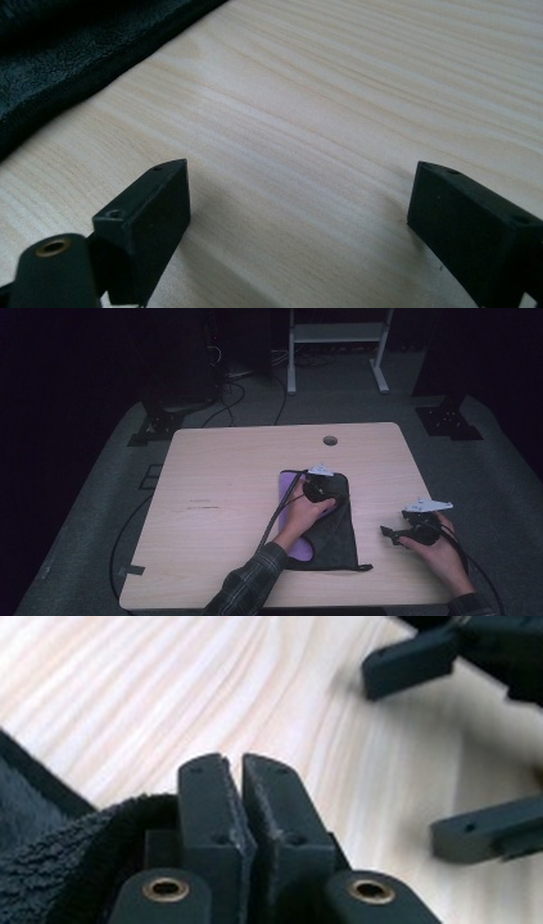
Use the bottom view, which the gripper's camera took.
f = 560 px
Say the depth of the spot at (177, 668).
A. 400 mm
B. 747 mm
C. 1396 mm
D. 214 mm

D

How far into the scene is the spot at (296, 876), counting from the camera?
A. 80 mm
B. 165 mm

A

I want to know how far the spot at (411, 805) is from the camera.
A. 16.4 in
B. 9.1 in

B

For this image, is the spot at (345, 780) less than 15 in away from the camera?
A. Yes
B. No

A

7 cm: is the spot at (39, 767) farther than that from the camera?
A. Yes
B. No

A

